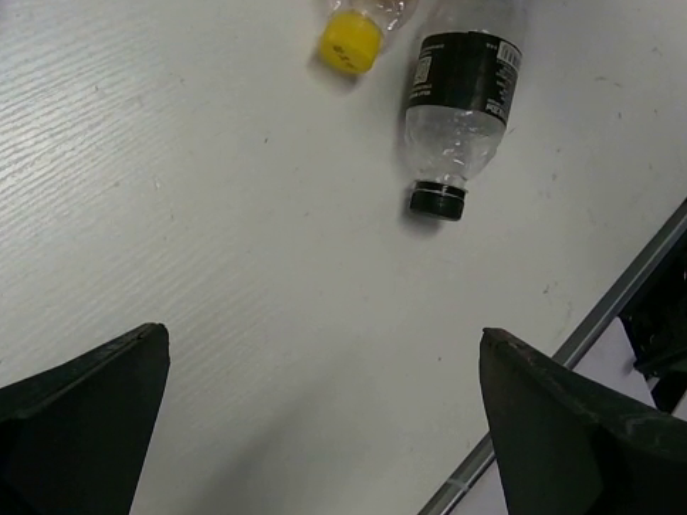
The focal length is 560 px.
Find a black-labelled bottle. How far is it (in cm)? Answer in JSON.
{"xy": [467, 70], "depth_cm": 30.6}
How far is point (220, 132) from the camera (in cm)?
29.8
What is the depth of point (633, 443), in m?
0.072
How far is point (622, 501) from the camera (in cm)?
7.2
